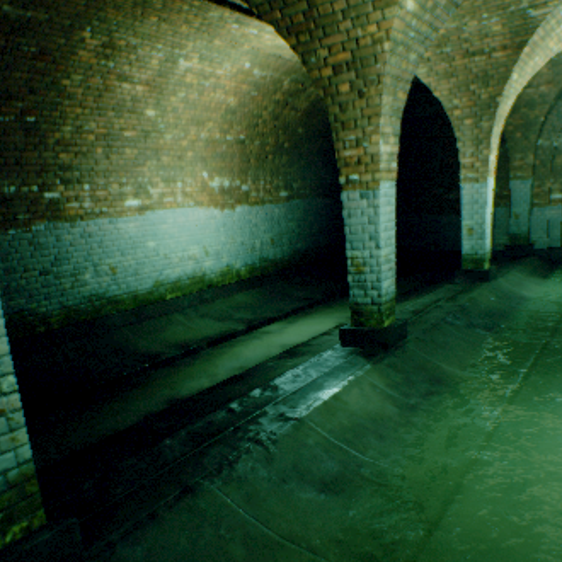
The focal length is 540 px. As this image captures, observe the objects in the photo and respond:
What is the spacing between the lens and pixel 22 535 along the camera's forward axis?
8.34 ft

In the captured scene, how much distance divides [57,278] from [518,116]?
11.2 meters

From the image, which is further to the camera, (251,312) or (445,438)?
(251,312)

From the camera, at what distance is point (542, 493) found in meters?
3.88

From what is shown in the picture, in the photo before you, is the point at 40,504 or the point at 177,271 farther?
the point at 177,271

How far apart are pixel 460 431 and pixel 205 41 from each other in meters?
7.24

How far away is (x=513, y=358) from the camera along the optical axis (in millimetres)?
6792

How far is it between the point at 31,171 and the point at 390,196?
5.15 metres

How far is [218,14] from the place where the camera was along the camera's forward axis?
796cm

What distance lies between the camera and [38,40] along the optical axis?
7323 millimetres

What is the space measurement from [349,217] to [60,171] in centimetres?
470

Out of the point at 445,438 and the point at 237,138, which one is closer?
the point at 445,438

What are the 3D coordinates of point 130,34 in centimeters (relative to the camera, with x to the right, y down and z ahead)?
(-212, -332, 818)

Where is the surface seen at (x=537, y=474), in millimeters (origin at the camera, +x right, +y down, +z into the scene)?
(2009, 1535, 4157)

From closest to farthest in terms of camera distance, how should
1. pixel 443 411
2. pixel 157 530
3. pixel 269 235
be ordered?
pixel 157 530 < pixel 443 411 < pixel 269 235

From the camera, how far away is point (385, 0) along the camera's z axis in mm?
5564

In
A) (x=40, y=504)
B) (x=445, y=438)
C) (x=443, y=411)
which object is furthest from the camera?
(x=443, y=411)

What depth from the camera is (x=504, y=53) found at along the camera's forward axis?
9.49 metres

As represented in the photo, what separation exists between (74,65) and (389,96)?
14.8 feet

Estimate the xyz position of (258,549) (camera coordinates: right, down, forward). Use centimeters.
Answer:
(-14, 163, 307)

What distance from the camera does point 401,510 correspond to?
3544 millimetres

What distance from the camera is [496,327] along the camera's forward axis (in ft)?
26.8

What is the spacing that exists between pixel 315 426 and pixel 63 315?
18.3 feet
